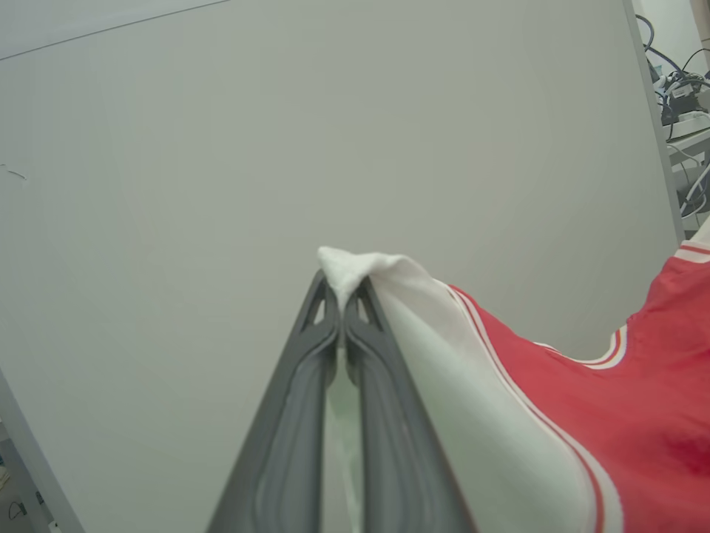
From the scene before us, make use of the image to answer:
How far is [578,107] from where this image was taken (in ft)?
2.10

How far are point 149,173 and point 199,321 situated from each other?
0.709 ft

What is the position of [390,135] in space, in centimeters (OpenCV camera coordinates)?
(5.4, -20.1, 55.0)

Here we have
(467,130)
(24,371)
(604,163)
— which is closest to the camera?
(24,371)

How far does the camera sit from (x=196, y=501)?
51.6 centimetres

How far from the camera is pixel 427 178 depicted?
1.875 feet

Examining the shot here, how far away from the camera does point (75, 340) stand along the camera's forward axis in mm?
456

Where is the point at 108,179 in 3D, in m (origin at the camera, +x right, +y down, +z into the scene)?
(-0.330, -0.117, 0.449)

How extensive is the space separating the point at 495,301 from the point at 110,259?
591 millimetres

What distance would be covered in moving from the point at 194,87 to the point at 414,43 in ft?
1.10

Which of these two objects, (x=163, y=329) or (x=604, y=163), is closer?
(x=163, y=329)

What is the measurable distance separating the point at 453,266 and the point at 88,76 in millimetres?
591

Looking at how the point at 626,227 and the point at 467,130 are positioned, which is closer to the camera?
the point at 467,130

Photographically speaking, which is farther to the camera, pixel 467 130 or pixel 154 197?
pixel 467 130

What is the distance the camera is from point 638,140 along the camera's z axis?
680mm

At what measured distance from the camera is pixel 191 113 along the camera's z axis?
47.0 cm

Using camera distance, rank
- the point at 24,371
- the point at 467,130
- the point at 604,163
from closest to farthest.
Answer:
1. the point at 24,371
2. the point at 467,130
3. the point at 604,163

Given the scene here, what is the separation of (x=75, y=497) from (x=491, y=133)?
0.83 metres

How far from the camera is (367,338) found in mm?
79

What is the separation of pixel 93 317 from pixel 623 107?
934mm

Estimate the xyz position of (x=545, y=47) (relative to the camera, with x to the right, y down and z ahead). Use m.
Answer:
(0.320, -0.369, 0.610)

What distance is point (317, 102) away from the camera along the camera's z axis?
1.693 feet

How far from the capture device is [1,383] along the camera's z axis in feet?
1.43
